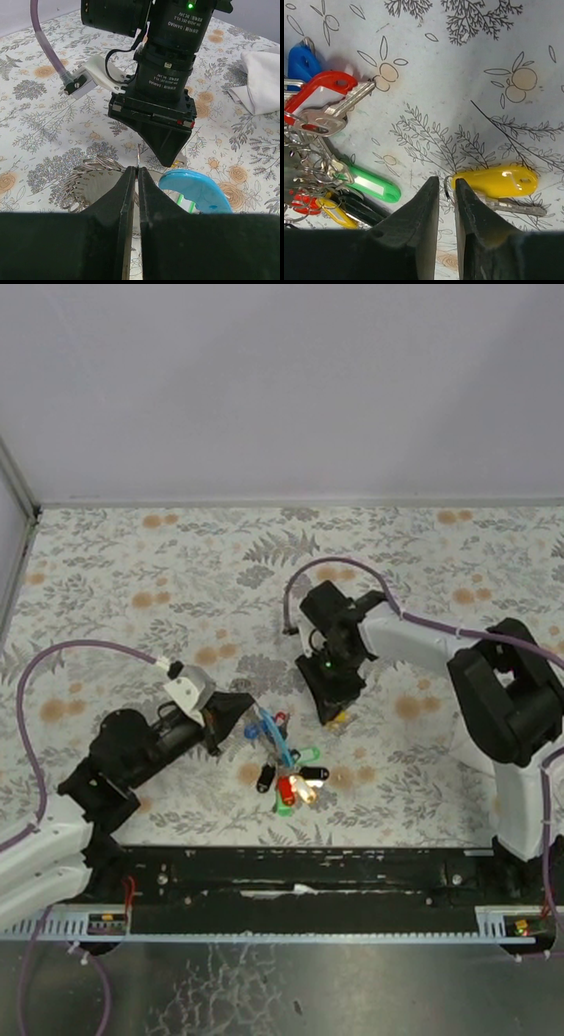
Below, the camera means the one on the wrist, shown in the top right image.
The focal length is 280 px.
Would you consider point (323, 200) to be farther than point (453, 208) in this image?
Yes

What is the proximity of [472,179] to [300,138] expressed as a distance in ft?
0.356

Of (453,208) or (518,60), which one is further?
(453,208)

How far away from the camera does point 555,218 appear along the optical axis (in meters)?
0.149

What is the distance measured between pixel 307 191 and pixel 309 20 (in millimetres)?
123

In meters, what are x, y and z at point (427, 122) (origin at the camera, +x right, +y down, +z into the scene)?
(0.002, -0.009, 0.140)

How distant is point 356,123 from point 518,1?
0.104 metres

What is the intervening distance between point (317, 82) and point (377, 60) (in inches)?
1.13

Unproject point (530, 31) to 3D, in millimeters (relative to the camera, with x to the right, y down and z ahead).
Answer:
(38, -39, 96)

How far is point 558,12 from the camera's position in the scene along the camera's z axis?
8.9 cm

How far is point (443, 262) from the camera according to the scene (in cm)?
22.9

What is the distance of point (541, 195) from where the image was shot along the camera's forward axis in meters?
0.142

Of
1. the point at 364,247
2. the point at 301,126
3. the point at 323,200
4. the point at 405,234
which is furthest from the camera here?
the point at 323,200

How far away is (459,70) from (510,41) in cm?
2.4

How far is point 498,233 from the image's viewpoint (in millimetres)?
71

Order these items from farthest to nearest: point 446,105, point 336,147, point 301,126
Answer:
point 336,147
point 301,126
point 446,105

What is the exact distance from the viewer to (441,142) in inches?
5.69

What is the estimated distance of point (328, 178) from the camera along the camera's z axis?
19.5 cm

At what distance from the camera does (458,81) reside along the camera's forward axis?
11.9 cm

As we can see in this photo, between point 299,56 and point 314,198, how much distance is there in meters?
0.114

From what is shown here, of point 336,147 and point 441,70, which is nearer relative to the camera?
point 441,70

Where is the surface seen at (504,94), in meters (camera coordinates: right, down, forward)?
(0.034, -0.019, 0.115)

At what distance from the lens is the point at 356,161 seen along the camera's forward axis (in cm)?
18.2
